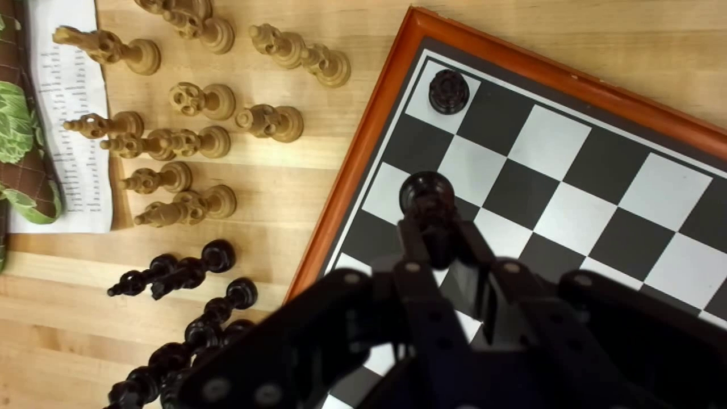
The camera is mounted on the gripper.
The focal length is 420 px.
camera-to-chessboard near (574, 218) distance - 28.9 cm
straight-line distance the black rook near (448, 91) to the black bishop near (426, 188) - 8.2 cm
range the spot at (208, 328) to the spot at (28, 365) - 24.7 cm
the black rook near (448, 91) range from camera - 24.5 cm
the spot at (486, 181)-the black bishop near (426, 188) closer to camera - the black bishop near (426, 188)
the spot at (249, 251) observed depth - 37.3 cm
